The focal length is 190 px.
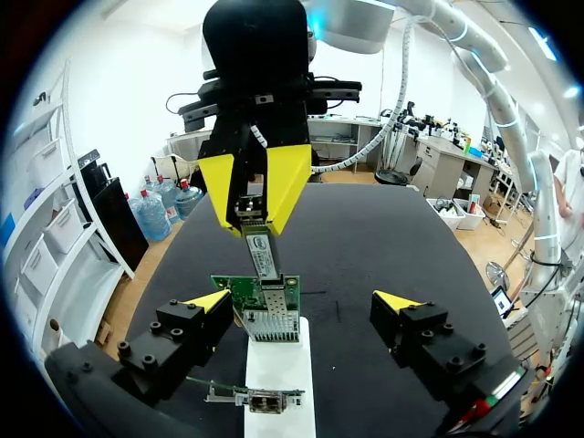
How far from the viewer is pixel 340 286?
0.290m

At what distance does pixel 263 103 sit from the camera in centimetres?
11.4

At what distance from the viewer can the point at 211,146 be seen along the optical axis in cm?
9.0

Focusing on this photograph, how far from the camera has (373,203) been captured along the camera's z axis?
0.488m

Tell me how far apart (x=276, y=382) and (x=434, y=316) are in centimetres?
19.9

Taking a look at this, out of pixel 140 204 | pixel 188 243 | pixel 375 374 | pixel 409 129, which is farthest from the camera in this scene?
pixel 409 129

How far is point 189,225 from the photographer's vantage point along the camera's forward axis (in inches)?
16.31

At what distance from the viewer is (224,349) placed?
0.200 meters

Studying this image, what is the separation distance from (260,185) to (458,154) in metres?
1.940

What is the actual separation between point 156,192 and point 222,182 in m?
1.879

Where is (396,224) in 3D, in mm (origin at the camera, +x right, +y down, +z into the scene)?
(227, 2, 418)

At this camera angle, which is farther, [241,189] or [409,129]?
[409,129]

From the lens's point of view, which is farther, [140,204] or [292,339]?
[140,204]

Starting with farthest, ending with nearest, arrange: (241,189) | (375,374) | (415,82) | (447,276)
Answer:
(415,82) → (447,276) → (375,374) → (241,189)

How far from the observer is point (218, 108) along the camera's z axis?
0.111 m

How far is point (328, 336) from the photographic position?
0.736 ft

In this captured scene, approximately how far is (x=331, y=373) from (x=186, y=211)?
1550mm

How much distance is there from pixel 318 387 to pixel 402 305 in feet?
0.583

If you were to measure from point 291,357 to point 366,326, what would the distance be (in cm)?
11.2

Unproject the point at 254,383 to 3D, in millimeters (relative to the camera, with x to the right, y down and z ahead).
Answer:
(-56, 190, 162)

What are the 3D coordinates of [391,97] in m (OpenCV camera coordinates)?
(1.342, -1.883, 2.186)

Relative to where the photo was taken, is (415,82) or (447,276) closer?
(447,276)

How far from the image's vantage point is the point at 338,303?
0.871 ft
